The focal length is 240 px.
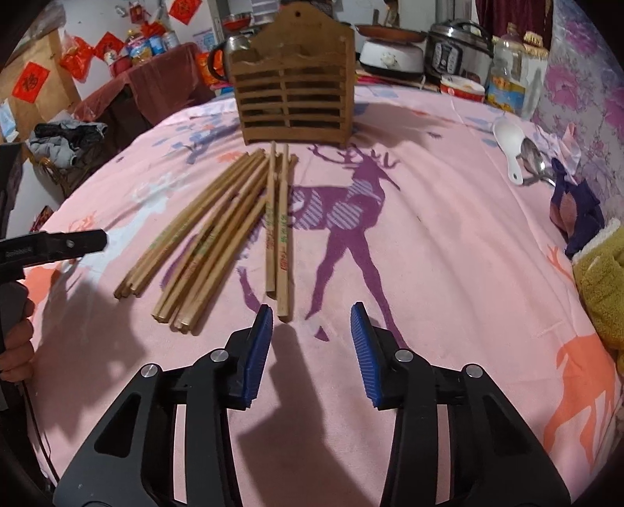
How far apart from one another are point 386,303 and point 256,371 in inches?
3.33

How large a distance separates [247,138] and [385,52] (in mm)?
615

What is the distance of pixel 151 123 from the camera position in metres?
1.24

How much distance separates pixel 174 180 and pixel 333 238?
0.698ft

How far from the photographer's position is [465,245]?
0.15 m

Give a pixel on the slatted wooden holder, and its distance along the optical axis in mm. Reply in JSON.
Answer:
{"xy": [293, 97], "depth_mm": 240}

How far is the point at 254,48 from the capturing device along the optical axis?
236 millimetres

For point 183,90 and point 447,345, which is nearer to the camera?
point 447,345

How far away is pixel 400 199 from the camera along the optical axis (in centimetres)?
18.8

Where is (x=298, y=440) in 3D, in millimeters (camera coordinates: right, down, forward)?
(-6, 90, 86)

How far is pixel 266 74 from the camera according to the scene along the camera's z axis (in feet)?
0.73

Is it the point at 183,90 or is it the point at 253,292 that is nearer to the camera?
the point at 253,292

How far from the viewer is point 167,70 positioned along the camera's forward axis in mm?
1156

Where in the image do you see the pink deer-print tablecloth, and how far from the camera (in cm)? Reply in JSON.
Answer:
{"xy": [449, 253], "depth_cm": 14.9}

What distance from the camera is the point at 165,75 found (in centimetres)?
115.7

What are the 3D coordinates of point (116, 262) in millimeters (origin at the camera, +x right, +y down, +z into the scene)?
(-183, 12, 169)

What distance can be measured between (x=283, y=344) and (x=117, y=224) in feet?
0.77

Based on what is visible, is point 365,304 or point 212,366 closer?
point 212,366

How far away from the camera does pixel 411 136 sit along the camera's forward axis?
10.84 inches
